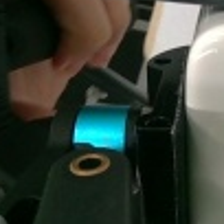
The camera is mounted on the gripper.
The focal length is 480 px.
Of the spot at (x=77, y=128) and the spot at (x=209, y=51), which one is farther from the camera?
Options: the spot at (x=77, y=128) | the spot at (x=209, y=51)
the spot at (x=77, y=128)

Of the spot at (x=161, y=64) and the spot at (x=34, y=18), which one is farther from the camera?
Options: the spot at (x=34, y=18) | the spot at (x=161, y=64)
the spot at (x=34, y=18)

Of the spot at (x=42, y=60) and the spot at (x=163, y=25), which one is farther from the camera?
Options: the spot at (x=42, y=60) | the spot at (x=163, y=25)
the spot at (x=163, y=25)

For this image, is the spot at (x=111, y=141) less than 3in away from the camera?
Options: Yes | No
No

